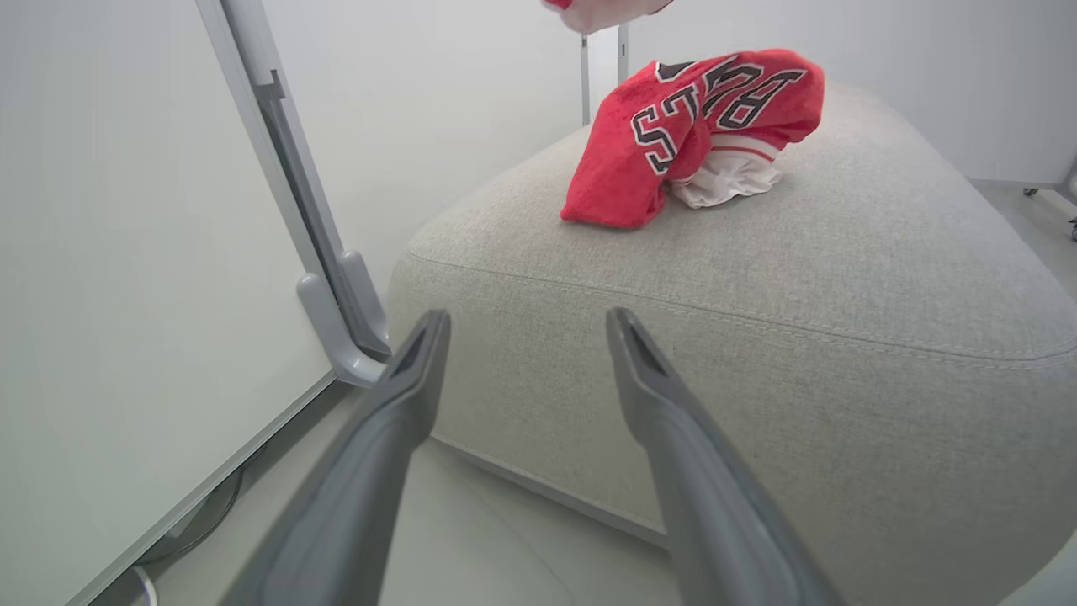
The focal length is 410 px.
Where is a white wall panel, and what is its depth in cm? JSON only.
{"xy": [126, 253], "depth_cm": 40.2}
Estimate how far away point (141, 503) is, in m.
0.439
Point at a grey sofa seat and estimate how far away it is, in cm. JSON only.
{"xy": [800, 279], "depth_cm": 26.3}
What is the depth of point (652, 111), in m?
0.308
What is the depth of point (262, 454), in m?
0.629
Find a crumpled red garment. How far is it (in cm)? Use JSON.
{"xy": [672, 134], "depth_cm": 29.5}
